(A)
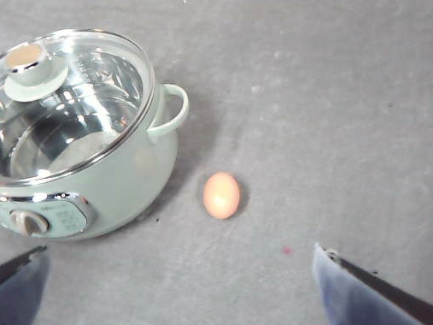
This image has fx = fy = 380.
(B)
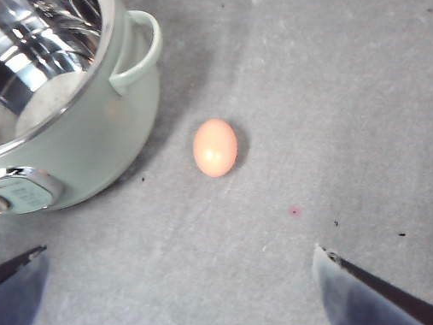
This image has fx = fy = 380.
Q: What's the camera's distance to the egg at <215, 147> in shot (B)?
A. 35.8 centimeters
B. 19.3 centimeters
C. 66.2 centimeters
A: A
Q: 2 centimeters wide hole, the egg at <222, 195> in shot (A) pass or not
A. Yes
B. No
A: B
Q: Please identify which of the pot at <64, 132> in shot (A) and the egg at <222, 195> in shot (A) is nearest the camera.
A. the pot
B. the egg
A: B
